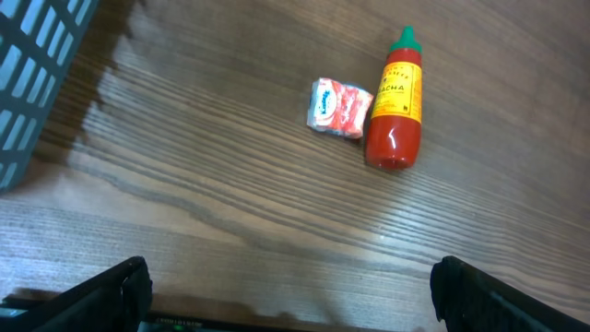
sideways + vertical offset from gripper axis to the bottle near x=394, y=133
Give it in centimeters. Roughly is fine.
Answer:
11 cm right; 4 cm down
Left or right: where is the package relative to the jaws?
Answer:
right
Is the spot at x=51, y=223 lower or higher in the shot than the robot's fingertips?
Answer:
higher
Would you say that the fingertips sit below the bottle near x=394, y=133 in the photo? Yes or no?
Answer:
yes
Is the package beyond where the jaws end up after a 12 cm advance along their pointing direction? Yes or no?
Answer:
yes
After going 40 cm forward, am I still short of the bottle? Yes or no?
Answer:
no
